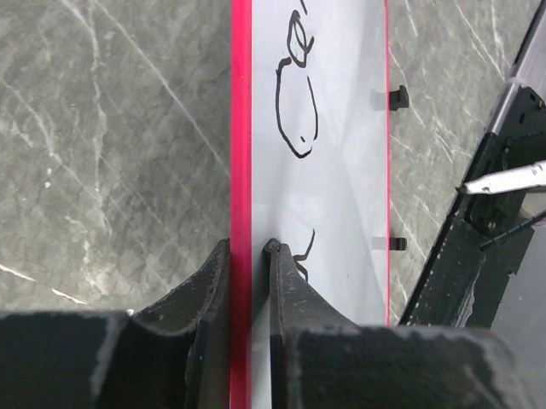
Q1. Please determine how far apart the spot at pixel <450, 89> and the spot at pixel <432, 235> are. I need it in cm.
A1. 17.5 centimeters

Q2. Please determine how far apart the spot at pixel <496, 253> and the spot at pixel <16, 35> are. I need it in cm.
A2. 53.5 centimeters

Q3. Please determine how far apart the spot at pixel <518, 227> and the spot at pixel <0, 117> are. I need it in cm.
A3. 54.3 centimeters

Q4. From this vantage point, how far off is the spot at pixel <16, 35>? I need it in cm.
A4. 27.9 centimeters

Q5. Estimate the camera's range to the spot at pixel <496, 253>. I need it in cm.
A5. 44.8 centimeters

Q6. Could you check which is nearer to the camera, the spot at pixel <450, 89> or the spot at pixel <0, 117>?
A6. The spot at pixel <0, 117>

Q7. How far does the camera sit from the spot at pixel <207, 319>? I need it in cm.
A7. 7.5 centimeters

